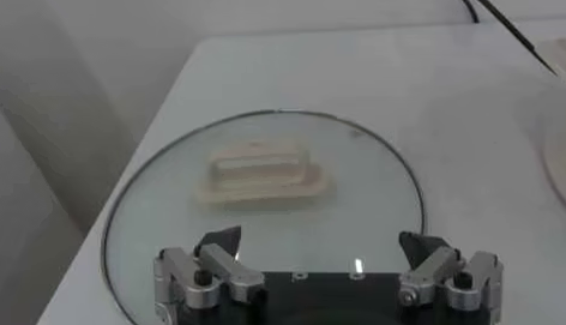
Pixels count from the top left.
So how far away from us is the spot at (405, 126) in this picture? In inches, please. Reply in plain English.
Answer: The estimated depth of the spot at (405, 126) from the camera is 17.4 in.
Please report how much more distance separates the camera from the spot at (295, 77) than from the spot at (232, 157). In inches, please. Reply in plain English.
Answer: Seen from the camera, the spot at (295, 77) lies further off than the spot at (232, 157) by about 7.9 in.
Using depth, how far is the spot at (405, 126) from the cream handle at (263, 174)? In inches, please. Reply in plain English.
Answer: The spot at (405, 126) and the cream handle at (263, 174) are 7.5 in apart.
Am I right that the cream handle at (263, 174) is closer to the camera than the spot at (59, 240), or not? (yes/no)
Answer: yes
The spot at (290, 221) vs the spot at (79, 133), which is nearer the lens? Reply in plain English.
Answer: In the comparison between the spot at (290, 221) and the spot at (79, 133), the closer to the camera is the spot at (290, 221).
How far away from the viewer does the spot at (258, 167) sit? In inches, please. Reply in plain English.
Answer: In camera coordinates, the spot at (258, 167) has a depth of 13.5 in.
